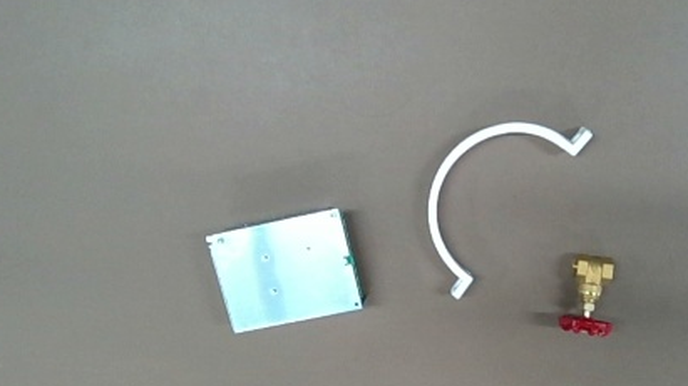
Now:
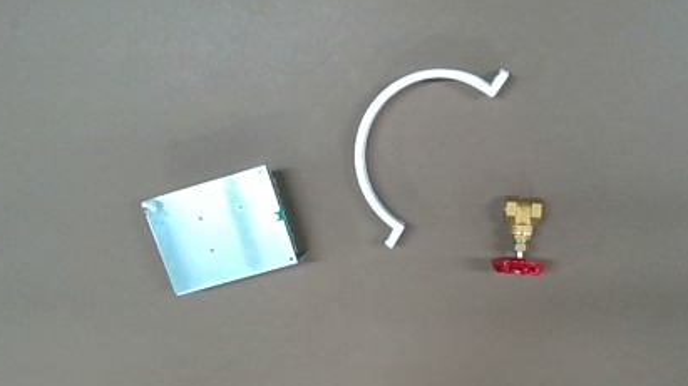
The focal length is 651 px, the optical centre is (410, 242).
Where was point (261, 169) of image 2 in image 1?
[334, 212]
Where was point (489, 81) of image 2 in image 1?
[570, 138]
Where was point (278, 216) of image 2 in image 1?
[347, 260]
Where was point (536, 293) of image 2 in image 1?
[598, 351]
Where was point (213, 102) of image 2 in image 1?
[286, 139]
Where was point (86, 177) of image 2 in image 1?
[147, 206]
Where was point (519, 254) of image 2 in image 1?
[587, 314]
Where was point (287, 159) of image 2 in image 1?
[357, 202]
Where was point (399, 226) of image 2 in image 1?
[467, 277]
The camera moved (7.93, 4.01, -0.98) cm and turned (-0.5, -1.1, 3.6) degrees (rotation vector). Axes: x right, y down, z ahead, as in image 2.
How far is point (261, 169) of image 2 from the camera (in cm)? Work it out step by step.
Match in image 1: (334, 212)
Lens distortion: small
Without the rotation = (334, 212) rotated by (0.5, 1.1, -3.6) degrees = (345, 211)
Parallax in x = 345 - 261 = 84 px
Pixels from centre = 345 - 410 = -65 px
Depth = (focal length * move right - pixels from centre * move ahead) / parallax = (651 * 7.93 - (-65) * (-0.98)) / 84 = (5162.43 - 63.7) / 84 = 5098.73 / 84 = 60.7 cm
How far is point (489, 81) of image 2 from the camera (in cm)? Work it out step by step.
Match in image 1: (570, 138)
Lens distortion: small
Without the rotation = (570, 138) rotated by (0.5, 1.1, -3.6) degrees = (576, 121)
Parallax in x = 576 - 489 = 87 px
Pixels from centre = 576 - 410 = 166 px
Depth = (focal length * move right - pixels from centre * move ahead) / parallax = (651 * 7.93 - 166 * (-0.98)) / 87 = (5162.43 - (-162.68)) / 87 = 5325.11 / 87 = 61.2 cm
